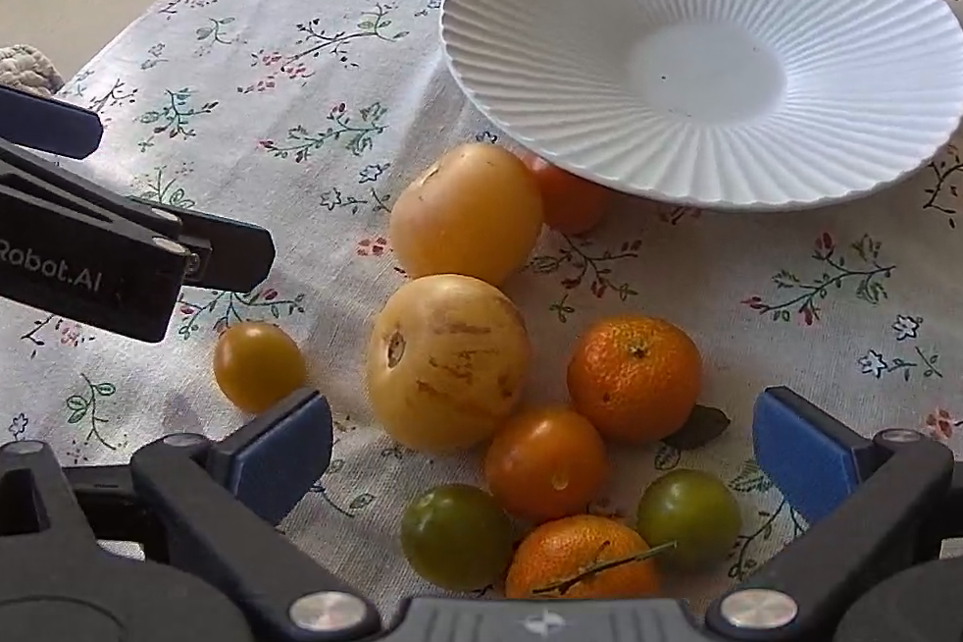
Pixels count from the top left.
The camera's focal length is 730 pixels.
Reading the image line by line, starting at the top like a page of text, which of the orange tomato at (x=546, y=462) or the stemmed mandarin at (x=583, y=559) comes later? The stemmed mandarin.
To drag the white ribbed plate at (x=706, y=73) toward the middle of the image, which side of it do you hold, right or left? Left.
If the photo is trimmed a little at a time from the top, which of the orange tomato at (x=546, y=462) or the stemmed mandarin at (x=583, y=559) gets cut off first? The orange tomato.
